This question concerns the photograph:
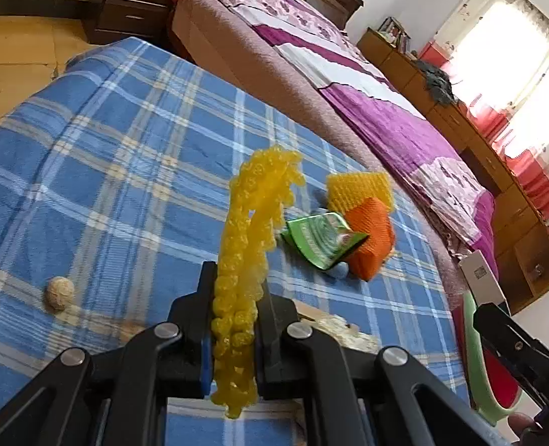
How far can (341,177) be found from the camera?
35.0 centimetres

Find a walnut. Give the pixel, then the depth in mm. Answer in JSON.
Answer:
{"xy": [58, 292], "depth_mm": 131}

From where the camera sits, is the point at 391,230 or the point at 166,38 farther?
the point at 166,38

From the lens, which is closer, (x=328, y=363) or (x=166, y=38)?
(x=328, y=363)

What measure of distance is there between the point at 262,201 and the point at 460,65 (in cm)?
377.1

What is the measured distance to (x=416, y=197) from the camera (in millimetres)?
867

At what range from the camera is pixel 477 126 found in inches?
105.78

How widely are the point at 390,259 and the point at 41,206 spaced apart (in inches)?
14.85

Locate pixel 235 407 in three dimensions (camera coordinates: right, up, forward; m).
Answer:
(-0.010, -0.060, 0.086)

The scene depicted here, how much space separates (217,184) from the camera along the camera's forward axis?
26.9cm

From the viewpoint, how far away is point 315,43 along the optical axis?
1477 millimetres

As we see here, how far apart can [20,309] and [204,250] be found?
13.3cm

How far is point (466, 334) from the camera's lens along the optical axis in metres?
0.359

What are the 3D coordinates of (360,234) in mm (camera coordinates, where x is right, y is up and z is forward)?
(74, -11, 258)

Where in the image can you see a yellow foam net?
(249, 240)

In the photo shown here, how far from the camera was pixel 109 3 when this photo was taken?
1.045 m

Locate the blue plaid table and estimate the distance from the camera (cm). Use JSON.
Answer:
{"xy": [65, 171], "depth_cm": 17.8}

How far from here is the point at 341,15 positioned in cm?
240.9

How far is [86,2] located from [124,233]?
183.8 centimetres

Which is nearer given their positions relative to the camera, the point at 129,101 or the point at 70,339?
the point at 70,339

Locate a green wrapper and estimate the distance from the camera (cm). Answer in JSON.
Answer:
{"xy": [319, 239], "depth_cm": 27.6}
